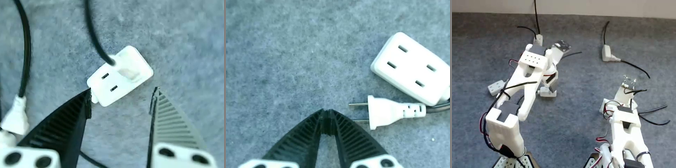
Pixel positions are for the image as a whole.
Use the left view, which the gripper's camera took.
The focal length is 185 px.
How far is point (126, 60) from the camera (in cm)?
15.1
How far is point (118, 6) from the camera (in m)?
0.14
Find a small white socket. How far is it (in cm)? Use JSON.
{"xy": [120, 77], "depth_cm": 15.6}
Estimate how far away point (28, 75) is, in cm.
16.8
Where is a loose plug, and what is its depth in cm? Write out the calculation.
Pixel: (14, 118)
Edge pixels: (12, 132), (24, 96)
Span in pixels = sqrt((24 - 12)^2 + (132 - 96)^2) = 38 px
Physical span ≈ 3.8 cm
Depth = focal length * physical span / span in pixels = 185 * 3.8 / 38 = 18.5 cm
